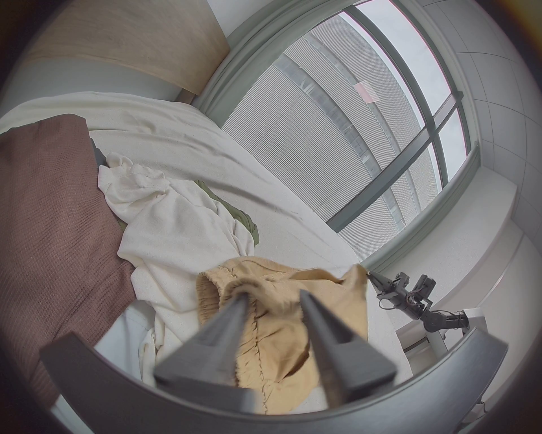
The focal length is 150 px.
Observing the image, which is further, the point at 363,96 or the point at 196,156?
the point at 363,96

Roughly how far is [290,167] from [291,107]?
1.521 feet

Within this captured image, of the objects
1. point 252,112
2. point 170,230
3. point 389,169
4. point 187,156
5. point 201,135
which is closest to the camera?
point 170,230

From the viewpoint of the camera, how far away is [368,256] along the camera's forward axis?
5.084 feet

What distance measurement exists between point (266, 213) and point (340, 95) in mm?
1162

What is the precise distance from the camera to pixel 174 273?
0.109 m

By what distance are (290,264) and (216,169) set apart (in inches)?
13.13

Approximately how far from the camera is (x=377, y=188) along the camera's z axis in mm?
1169

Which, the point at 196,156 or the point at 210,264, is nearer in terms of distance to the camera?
the point at 210,264

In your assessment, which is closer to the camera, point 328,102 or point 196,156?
point 196,156

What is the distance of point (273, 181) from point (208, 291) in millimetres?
777

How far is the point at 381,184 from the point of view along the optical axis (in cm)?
115.3

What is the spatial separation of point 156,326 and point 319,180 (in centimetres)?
131.1

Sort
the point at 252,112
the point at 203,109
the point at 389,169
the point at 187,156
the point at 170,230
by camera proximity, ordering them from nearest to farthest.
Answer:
1. the point at 170,230
2. the point at 187,156
3. the point at 203,109
4. the point at 252,112
5. the point at 389,169

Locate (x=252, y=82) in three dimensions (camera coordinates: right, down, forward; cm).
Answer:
(-11.4, -85.8, 72.5)

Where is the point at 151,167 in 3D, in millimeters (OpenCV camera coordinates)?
(-214, -90, 209)

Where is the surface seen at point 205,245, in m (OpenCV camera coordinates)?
(-0.070, 0.031, 0.149)

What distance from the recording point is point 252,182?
0.541m

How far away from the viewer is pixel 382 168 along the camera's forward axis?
1.178 metres

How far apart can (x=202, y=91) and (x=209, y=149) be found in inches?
27.06

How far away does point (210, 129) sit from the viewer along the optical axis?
2.160ft

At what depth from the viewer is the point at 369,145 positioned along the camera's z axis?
1.063m

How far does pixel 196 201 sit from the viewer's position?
210 millimetres
